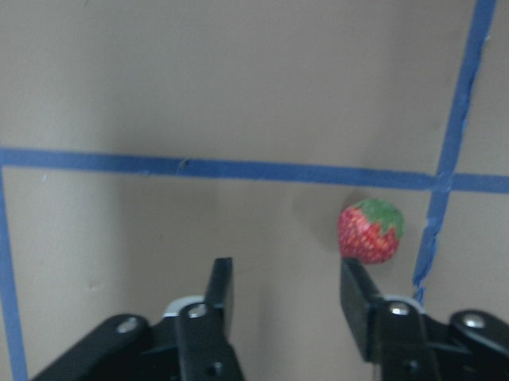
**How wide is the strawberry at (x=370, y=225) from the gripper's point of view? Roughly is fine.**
3 cm

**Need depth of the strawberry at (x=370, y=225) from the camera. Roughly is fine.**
18 cm

